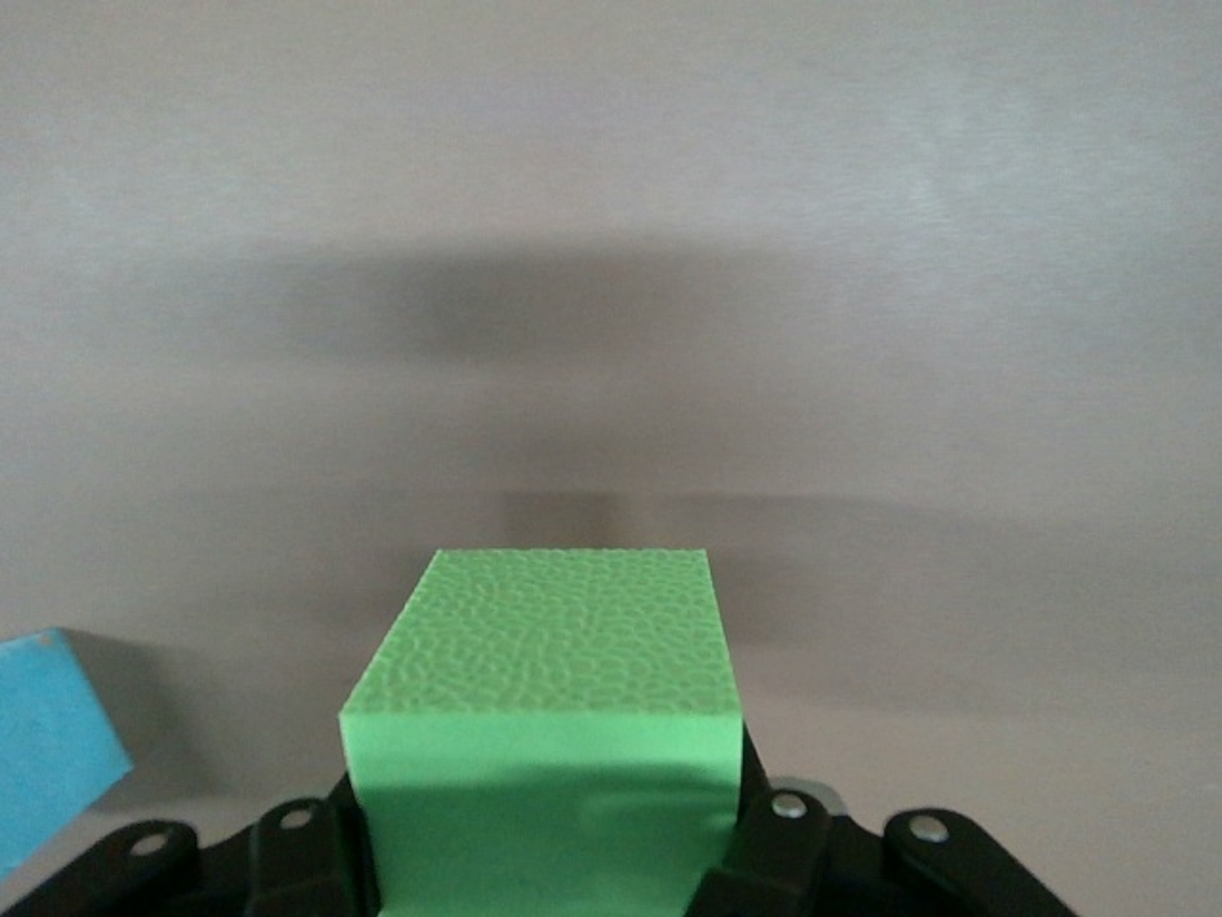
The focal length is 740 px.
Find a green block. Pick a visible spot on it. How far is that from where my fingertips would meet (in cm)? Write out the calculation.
Where the fingertips would meet: pixel (567, 730), depth ≈ 16.4 cm
Green block: pixel (541, 725), depth ≈ 10.8 cm
Ahead = object depth − fingertip depth = 10.8 − 16.4 = -5.6 cm
Right of the fingertips ≈ 0.0 cm
Down from the fingertips ≈ -2.1 cm
Distance = √(ahead² + right² + down²) = √((-5.6)² + 0.0² + (-2.1)²) = 6.0 cm
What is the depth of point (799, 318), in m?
0.203
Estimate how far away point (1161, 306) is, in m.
0.190
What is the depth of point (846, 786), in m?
0.241
